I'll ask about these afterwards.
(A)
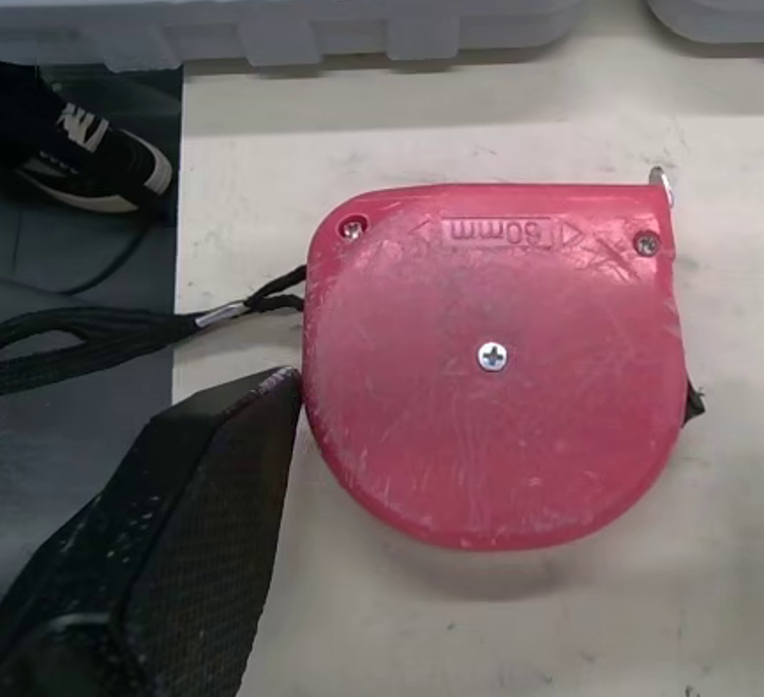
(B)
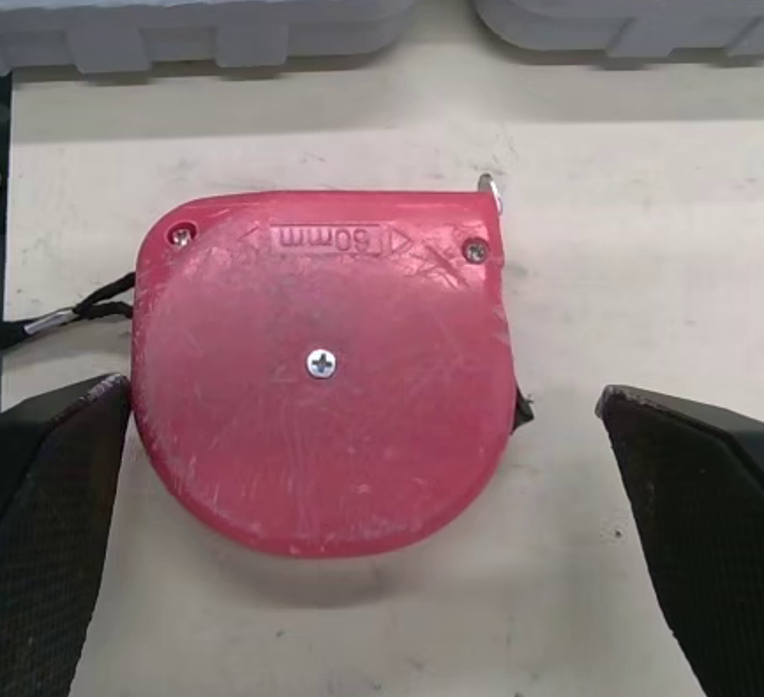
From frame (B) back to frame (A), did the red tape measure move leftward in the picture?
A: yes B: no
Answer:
B
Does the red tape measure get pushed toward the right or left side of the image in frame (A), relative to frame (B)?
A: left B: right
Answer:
B
